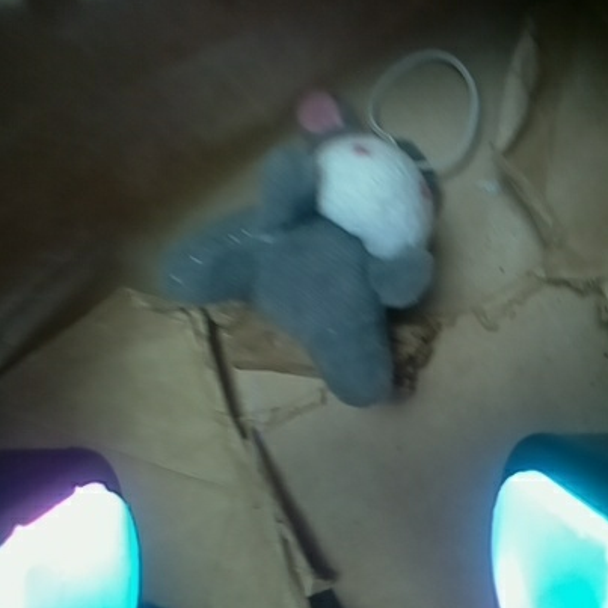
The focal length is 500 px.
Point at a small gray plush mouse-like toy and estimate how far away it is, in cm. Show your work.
Location: (331, 251)
Opposite edges: (278, 325), (388, 143)
Size in pixels = sqrt((388 - 278)^2 + (325 - 143)^2) = 213 px
Physical size ≈ 4.7 cm
Depth = focal length * physical size / size in pixels = 500 * 4.7 / 213 = 11.0 cm
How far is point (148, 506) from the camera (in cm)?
15.5
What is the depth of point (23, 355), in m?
0.167
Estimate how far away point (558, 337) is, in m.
0.129
